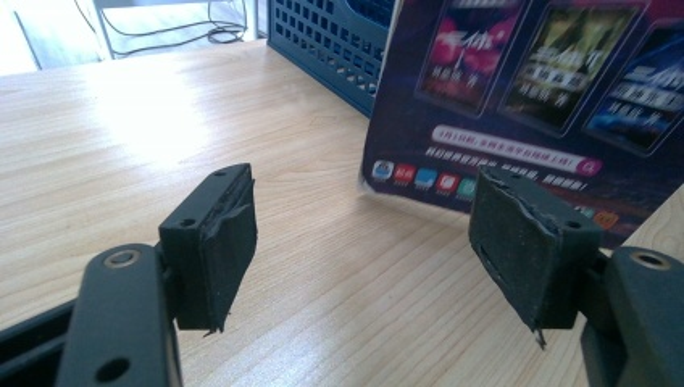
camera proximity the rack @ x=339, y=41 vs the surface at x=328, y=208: the surface at x=328, y=208
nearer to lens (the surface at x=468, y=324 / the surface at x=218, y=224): the surface at x=218, y=224
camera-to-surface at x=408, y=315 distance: 20.1 cm
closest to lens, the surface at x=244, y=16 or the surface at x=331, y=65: the surface at x=331, y=65
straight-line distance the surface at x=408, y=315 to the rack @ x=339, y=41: 27.5 cm
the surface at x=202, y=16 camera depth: 205.5 cm
